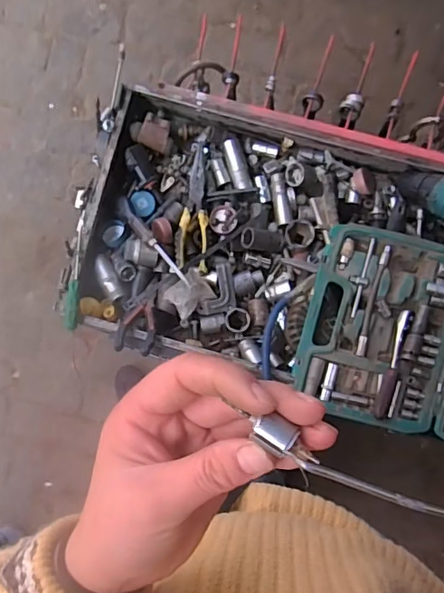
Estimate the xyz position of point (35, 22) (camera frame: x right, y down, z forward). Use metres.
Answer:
(-0.543, -0.758, 1.644)

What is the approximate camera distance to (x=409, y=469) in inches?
51.44

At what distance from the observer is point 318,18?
5.083 ft

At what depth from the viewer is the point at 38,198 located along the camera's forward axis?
1.559 m

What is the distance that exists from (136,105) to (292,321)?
38.3 centimetres

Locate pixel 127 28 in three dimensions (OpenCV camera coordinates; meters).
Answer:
(-0.270, -0.728, 1.615)

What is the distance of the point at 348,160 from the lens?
77.7 centimetres

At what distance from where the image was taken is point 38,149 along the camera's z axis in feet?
5.186

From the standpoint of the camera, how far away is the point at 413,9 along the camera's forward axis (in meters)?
1.521

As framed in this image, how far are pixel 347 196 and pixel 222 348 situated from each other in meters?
0.285

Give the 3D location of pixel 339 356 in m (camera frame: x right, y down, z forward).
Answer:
(0.155, 0.089, 0.667)

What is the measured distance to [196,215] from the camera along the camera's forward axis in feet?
2.503

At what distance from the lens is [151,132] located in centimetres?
78.6

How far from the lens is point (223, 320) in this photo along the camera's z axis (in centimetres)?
74.0
